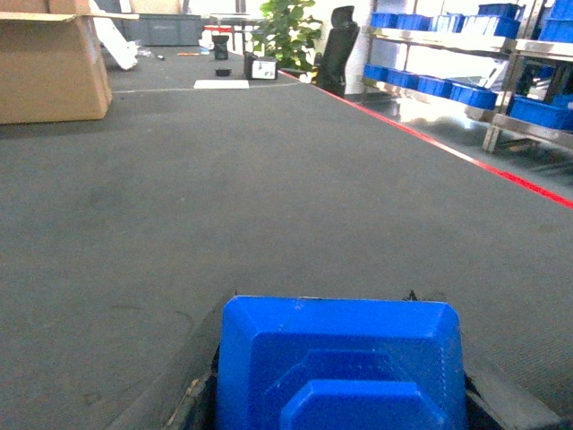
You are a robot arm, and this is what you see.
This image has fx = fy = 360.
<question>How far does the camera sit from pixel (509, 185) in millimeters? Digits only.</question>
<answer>709</answer>
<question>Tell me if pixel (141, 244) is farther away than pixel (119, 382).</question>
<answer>yes</answer>
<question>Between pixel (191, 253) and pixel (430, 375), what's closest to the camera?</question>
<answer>pixel (430, 375)</answer>
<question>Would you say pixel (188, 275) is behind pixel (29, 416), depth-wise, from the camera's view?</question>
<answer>yes</answer>
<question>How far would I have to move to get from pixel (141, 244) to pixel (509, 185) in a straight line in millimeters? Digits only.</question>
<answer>676</answer>
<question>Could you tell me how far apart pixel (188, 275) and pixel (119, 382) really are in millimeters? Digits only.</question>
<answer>149</answer>
